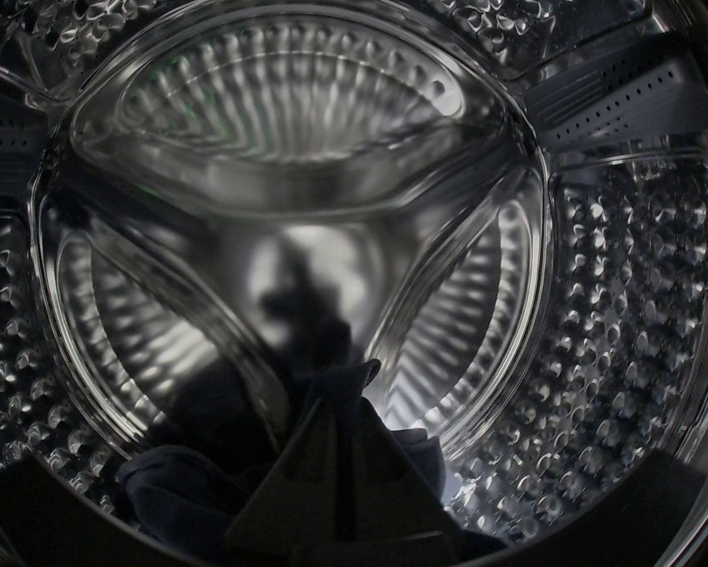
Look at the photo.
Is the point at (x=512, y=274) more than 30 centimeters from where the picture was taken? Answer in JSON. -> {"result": false}
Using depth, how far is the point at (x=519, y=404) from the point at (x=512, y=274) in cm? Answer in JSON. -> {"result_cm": 14}
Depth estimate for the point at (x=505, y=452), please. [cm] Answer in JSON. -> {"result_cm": 18}
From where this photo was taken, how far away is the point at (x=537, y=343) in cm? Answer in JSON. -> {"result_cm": 21}
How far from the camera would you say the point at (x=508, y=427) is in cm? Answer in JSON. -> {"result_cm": 19}
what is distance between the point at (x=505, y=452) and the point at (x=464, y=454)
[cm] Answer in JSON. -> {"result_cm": 5}
